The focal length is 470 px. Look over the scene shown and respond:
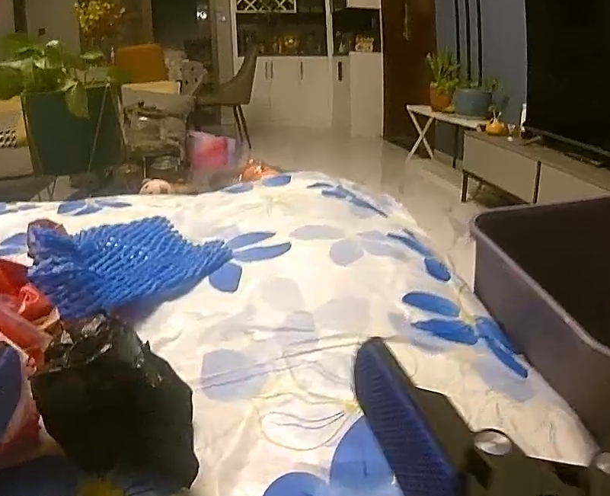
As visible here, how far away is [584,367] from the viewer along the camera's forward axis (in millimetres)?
230

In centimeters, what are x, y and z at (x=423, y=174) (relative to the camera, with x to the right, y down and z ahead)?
(80.8, -47.6, 306.7)

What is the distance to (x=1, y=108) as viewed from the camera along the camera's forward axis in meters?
2.038

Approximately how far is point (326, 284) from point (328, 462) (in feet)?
0.469

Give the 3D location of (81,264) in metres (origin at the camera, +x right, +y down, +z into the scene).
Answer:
(-0.130, 0.010, 0.254)

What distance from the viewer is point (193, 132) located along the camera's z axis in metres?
2.365

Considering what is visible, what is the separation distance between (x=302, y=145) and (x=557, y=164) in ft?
8.396

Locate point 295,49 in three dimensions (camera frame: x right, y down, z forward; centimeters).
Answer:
(-2.6, -215.7, 485.7)

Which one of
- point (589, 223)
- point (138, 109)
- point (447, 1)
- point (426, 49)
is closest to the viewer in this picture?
point (589, 223)

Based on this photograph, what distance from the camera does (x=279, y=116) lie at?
499.2cm

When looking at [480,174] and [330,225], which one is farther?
[480,174]

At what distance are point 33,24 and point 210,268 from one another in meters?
5.402

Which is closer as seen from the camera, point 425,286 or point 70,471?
point 70,471

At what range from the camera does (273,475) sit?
188 millimetres

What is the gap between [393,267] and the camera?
0.356 m

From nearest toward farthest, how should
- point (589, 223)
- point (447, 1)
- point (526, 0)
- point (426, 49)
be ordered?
1. point (589, 223)
2. point (526, 0)
3. point (447, 1)
4. point (426, 49)

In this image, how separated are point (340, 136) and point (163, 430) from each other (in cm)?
445.7

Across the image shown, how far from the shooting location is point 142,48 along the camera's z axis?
2.942 metres

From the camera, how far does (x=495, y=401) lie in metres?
0.234

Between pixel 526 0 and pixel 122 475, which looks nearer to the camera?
pixel 122 475

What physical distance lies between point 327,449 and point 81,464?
110 mm

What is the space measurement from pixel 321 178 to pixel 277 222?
0.201 m

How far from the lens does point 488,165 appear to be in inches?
87.06
